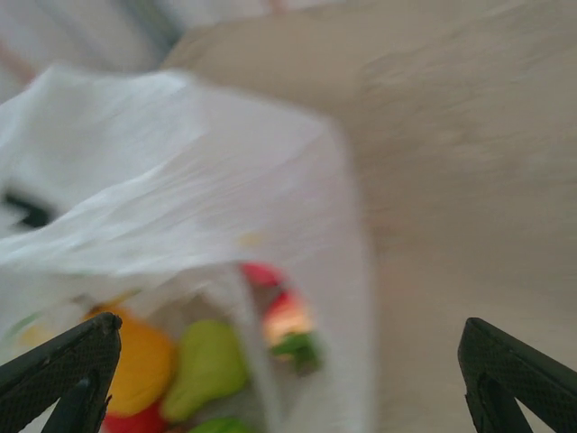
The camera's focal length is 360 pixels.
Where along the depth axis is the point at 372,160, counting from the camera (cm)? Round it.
~36 cm.
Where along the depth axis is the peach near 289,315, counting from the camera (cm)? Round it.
~26 cm.
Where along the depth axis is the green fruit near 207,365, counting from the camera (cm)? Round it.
~27 cm.
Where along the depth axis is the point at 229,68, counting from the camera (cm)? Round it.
~58 cm.
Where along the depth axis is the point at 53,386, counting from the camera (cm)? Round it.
~7 cm.
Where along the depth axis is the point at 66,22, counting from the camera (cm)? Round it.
~62 cm.
